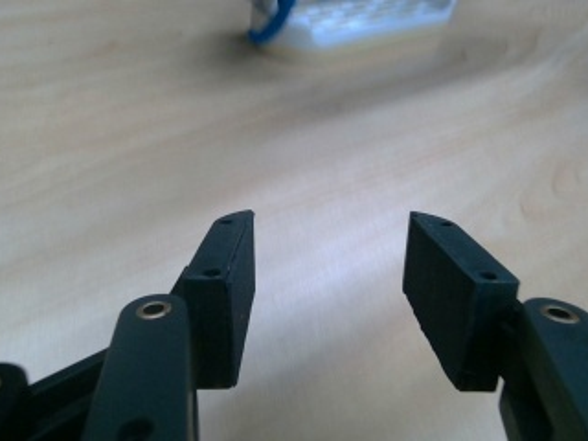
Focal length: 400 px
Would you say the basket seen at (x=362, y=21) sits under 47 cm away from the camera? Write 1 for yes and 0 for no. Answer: 1
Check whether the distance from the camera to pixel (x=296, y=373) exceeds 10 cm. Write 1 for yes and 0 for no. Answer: 1
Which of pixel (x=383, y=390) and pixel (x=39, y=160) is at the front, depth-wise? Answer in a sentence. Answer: Comparing pixel (x=383, y=390) and pixel (x=39, y=160), the smaller distance from the camera belongs to pixel (x=383, y=390).
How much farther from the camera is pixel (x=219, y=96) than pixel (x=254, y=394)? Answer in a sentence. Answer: The additional distance from the camera to pixel (x=219, y=96), beyond pixel (x=254, y=394), is 9.7 cm.
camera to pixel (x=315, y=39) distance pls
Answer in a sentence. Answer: From where the picture was taken, pixel (x=315, y=39) is about 24.5 cm away.
